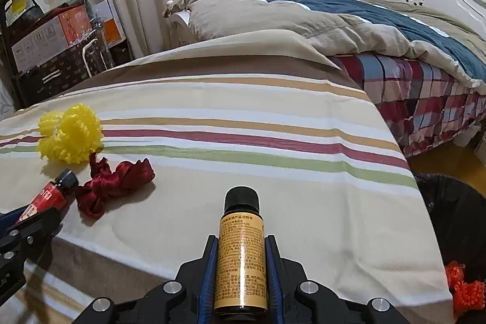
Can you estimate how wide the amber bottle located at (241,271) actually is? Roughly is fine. It measures about 2 cm.
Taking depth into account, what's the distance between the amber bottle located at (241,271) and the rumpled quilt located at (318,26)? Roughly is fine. 41 cm or so.
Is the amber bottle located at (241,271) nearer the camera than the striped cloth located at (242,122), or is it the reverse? It looks like the amber bottle is nearer.
